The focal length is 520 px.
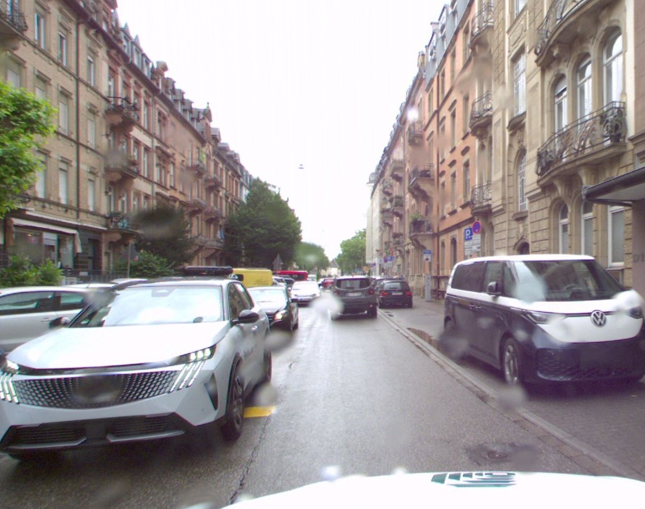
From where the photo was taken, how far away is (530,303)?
6172 millimetres

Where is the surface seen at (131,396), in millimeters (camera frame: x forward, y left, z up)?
(4794, 1465, -1161)

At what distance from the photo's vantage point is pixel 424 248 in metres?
34.1

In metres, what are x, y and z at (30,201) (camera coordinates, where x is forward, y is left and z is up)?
(28.99, 12.84, 2.34)

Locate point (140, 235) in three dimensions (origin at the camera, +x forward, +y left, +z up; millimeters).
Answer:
(38773, 11129, 1166)

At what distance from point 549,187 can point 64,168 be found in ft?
88.7

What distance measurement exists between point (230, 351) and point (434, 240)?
2757 cm

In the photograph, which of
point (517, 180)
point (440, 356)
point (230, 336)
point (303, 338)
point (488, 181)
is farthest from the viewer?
point (488, 181)

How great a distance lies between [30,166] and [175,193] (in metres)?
33.2

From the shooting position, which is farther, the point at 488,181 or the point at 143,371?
the point at 488,181

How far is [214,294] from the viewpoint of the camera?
712cm

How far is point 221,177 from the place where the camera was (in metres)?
70.4

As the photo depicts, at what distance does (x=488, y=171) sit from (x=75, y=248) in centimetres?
2315

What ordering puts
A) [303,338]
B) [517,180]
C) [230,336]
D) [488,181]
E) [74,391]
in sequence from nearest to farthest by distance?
[74,391] → [230,336] → [303,338] → [517,180] → [488,181]

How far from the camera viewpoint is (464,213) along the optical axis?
24.6m

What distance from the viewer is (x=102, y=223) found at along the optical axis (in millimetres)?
36340

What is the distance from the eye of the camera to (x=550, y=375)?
5840 millimetres

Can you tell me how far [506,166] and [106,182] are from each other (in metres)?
26.6

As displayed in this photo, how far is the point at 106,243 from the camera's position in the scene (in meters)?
36.4

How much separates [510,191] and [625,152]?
26.0 feet

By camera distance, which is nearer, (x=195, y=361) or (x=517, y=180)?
(x=195, y=361)

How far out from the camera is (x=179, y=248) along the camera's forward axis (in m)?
38.3
